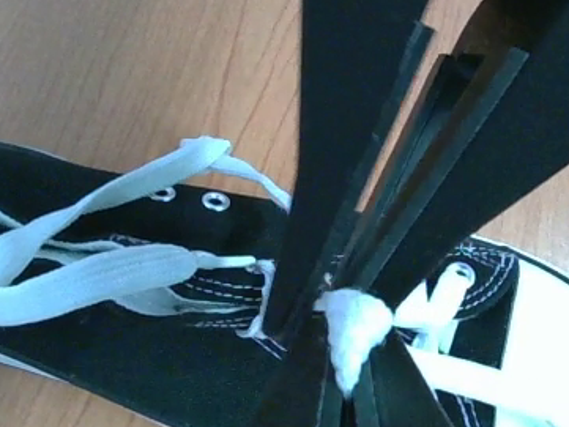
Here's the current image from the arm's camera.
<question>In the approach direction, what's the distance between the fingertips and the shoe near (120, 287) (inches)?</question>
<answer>1.7 in</answer>
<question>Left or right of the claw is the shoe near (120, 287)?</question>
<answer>left</answer>
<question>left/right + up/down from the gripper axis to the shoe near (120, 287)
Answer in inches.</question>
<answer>left by 2.1 in, down by 0.9 in</answer>
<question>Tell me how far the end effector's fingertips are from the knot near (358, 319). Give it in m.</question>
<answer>0.015 m</answer>
